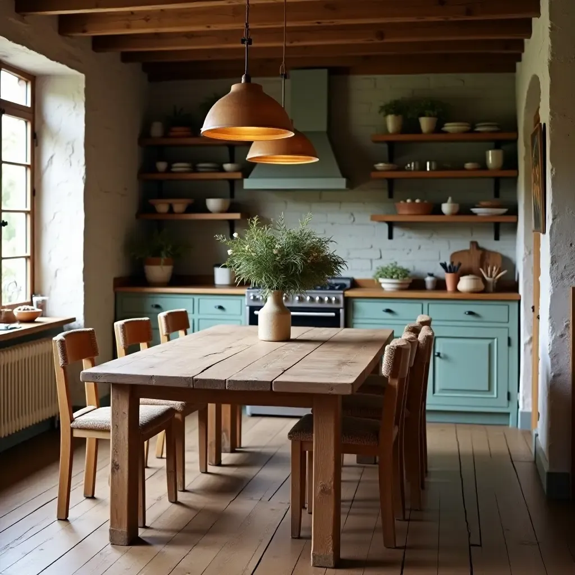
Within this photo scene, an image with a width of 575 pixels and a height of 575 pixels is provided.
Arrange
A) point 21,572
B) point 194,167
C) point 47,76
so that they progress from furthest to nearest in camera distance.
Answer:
point 194,167
point 47,76
point 21,572

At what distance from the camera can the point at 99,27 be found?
5.15 m

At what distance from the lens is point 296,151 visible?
158 inches

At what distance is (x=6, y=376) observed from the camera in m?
4.72

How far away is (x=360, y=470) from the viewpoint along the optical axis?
457cm

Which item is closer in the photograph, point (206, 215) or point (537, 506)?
point (537, 506)

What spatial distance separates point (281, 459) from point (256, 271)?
1.35 m

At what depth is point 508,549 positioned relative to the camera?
11.1 feet

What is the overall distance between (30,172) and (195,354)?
2.48 meters

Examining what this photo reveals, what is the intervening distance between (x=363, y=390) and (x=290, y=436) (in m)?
1.09

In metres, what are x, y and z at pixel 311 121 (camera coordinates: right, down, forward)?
(0.20, -1.33, 6.30)

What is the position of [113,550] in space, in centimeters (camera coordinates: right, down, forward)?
(-73, 110, 328)

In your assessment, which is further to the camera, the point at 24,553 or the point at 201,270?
the point at 201,270

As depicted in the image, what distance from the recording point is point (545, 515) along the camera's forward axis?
151 inches

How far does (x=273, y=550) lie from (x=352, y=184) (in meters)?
3.78

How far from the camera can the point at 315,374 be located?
3.20 meters

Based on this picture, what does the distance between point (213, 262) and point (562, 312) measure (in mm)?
3397

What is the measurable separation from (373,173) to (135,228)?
2.04 metres

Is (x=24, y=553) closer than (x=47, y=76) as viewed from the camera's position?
Yes

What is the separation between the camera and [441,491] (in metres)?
4.20

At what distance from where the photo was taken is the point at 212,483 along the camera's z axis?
4270 millimetres

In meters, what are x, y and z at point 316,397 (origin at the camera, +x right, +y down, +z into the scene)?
(0.12, 0.44, 3.12)

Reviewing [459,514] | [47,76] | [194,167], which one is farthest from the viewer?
[194,167]
